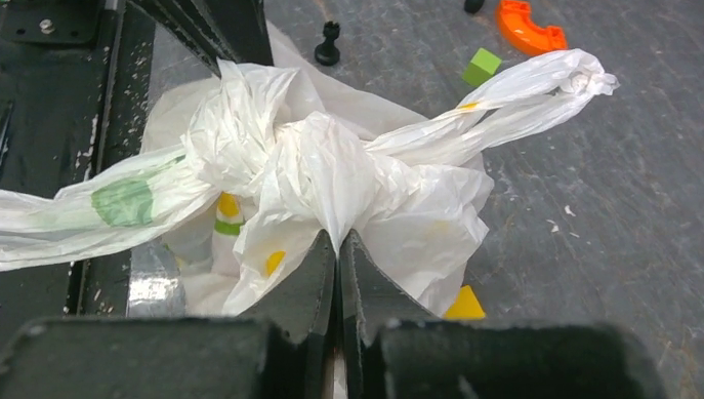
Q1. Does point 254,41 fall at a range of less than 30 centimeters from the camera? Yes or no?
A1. yes

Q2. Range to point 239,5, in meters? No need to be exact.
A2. 0.16 meters

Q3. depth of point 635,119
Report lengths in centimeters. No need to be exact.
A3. 45 centimeters

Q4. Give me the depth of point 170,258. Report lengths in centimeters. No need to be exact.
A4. 30 centimeters

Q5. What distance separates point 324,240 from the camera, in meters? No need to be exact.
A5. 0.13 meters

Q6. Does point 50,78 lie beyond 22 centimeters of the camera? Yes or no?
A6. yes

